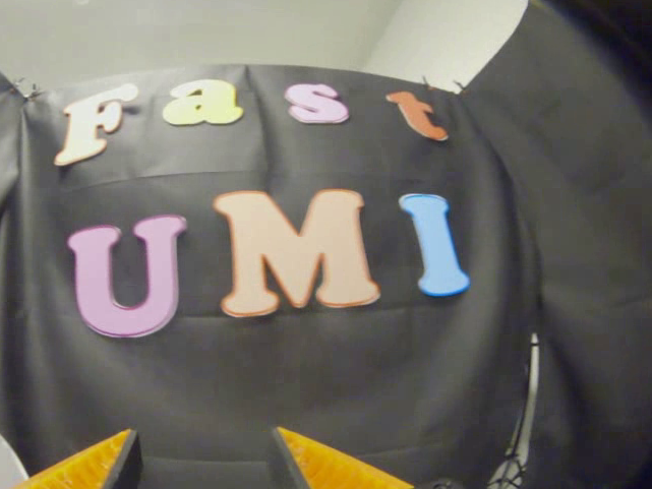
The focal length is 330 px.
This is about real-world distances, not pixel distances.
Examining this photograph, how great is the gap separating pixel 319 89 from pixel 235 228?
0.679 meters

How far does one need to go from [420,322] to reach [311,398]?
31.2cm

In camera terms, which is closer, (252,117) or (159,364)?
(159,364)

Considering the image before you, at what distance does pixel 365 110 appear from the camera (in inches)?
39.57

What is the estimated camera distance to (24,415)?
387 millimetres

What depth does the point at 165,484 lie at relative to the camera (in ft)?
1.416

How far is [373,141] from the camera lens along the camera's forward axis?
0.936 metres

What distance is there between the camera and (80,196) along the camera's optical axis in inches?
26.36

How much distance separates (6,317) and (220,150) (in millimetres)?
731

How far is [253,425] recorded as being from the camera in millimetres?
542

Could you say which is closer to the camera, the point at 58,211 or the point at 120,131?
the point at 58,211

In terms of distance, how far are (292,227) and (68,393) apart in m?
0.665

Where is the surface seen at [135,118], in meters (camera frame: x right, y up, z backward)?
(-0.535, 0.475, -0.819)

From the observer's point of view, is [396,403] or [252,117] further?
[252,117]

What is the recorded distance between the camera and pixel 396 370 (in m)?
0.659

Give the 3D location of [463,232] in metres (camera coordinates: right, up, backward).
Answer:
(0.393, 0.050, -0.858)

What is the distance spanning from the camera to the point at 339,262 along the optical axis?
2.406ft
